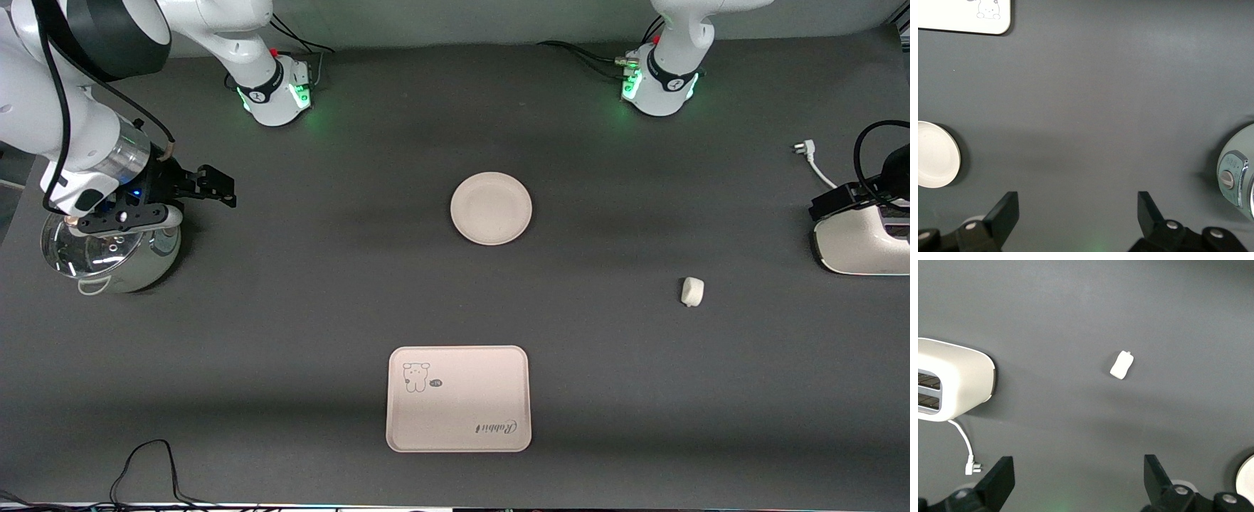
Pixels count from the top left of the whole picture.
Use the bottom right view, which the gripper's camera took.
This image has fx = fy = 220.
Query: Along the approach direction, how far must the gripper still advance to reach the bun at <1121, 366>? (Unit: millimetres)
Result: 369 millimetres
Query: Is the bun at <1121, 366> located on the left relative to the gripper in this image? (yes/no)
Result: No
